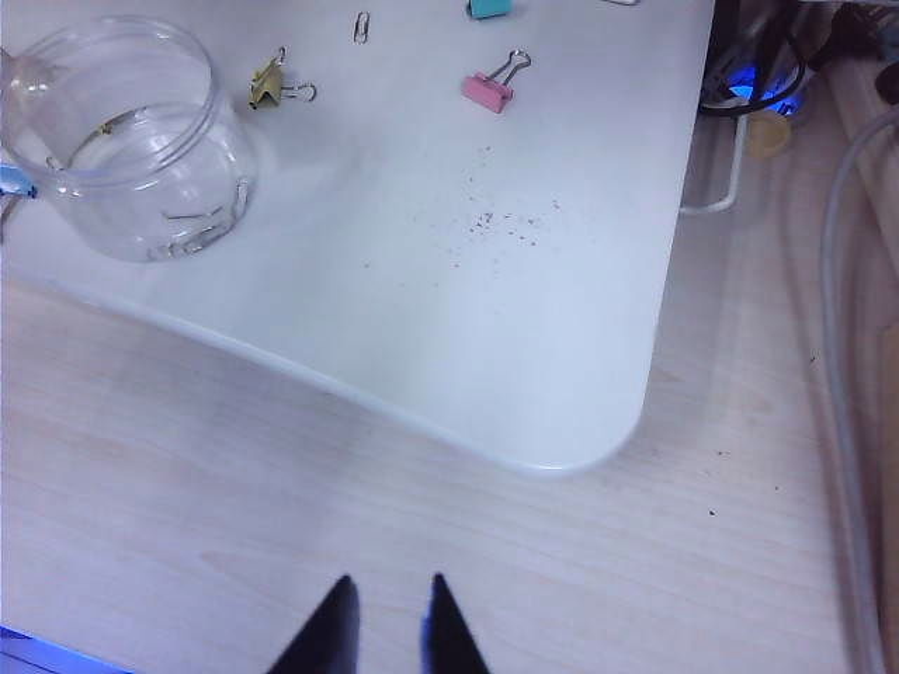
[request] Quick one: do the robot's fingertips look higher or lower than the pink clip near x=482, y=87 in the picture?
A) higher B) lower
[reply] B
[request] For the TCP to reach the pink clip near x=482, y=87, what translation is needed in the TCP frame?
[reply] Right by 1.6 cm, up by 1.1 cm and forward by 32.5 cm.
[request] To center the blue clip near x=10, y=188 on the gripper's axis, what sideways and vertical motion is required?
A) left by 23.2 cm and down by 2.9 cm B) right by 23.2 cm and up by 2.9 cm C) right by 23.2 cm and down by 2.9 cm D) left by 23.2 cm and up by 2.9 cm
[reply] A
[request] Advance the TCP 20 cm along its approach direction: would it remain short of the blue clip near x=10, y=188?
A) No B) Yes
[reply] B
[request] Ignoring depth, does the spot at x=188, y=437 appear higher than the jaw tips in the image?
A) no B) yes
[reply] B
